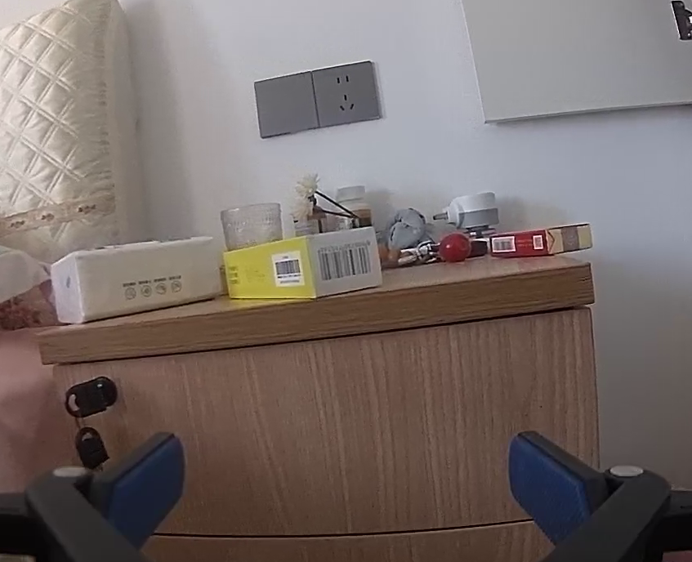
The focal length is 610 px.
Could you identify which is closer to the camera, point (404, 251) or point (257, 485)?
point (257, 485)

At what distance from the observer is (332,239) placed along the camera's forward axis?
1.233 feet

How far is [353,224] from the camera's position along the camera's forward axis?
0.748 metres

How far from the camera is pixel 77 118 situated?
744 millimetres

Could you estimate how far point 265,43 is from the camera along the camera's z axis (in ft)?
2.702

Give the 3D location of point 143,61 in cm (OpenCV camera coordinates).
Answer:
(-30.9, -33.7, 85.2)

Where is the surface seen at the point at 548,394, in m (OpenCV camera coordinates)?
(0.127, 0.070, 0.361)

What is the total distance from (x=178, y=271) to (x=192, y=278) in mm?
14

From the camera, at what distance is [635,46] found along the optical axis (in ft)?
2.373

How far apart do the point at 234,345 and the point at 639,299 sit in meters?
0.615

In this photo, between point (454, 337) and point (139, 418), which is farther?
point (139, 418)

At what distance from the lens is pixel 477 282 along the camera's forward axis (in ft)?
1.168

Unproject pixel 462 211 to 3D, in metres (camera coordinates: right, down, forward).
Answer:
(0.144, -0.086, 0.740)

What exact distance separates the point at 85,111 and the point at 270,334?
54.6 centimetres

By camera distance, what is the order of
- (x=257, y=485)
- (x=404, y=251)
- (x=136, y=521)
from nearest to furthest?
(x=136, y=521) < (x=257, y=485) < (x=404, y=251)

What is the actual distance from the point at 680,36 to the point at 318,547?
30.86 inches

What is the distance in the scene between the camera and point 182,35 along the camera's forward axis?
840 mm

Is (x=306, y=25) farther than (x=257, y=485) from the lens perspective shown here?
Yes

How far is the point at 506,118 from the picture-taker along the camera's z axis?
768 mm

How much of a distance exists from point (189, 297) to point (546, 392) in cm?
30.6

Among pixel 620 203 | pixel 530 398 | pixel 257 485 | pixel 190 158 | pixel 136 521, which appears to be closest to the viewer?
pixel 136 521

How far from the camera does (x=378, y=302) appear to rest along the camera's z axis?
36.8 cm

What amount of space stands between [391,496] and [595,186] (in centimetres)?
56.5
